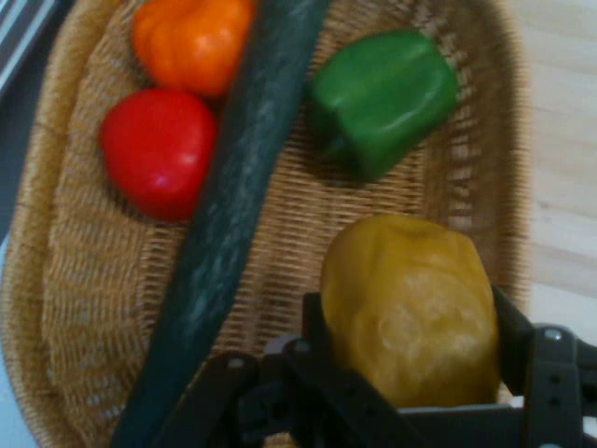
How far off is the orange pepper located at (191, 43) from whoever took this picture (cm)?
About 28.3 cm
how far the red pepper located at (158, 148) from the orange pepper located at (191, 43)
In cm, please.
About 5.5 cm
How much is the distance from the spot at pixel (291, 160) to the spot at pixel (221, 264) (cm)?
About 12.2 cm
